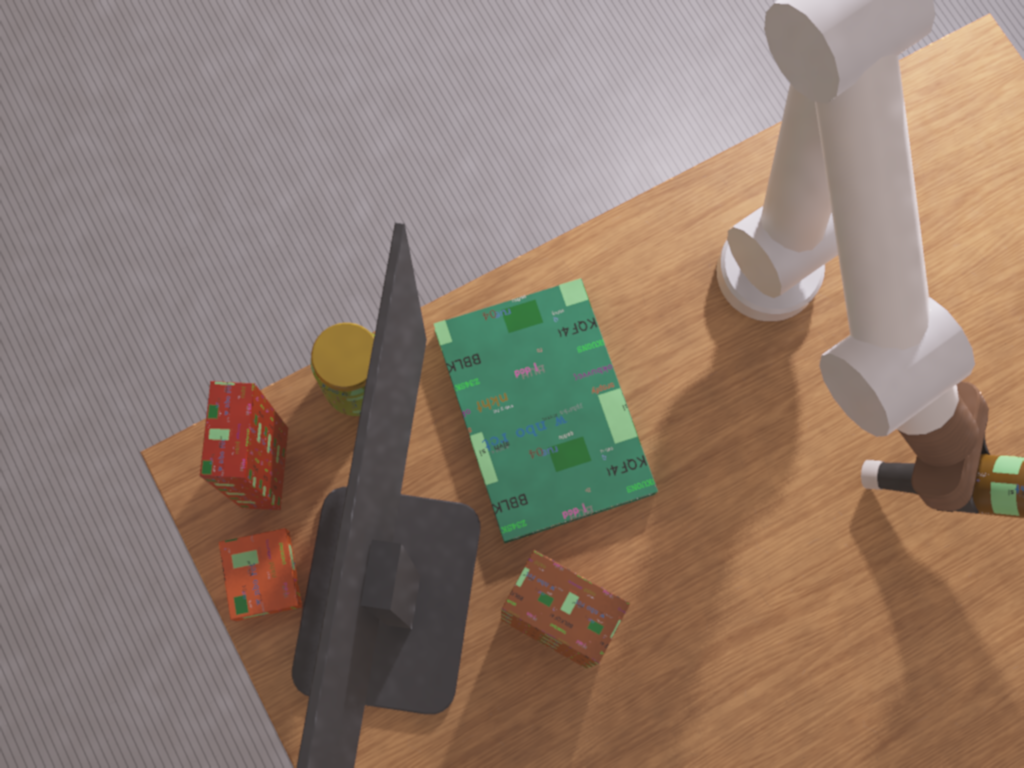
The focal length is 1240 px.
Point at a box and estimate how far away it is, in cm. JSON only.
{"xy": [244, 446], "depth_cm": 114.4}
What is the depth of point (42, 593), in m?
2.014
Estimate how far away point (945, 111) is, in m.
1.451
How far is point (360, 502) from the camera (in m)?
0.945
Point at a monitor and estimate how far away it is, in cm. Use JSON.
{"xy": [383, 568], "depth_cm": 103.3}
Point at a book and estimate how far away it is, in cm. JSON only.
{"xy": [544, 410], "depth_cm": 133.3}
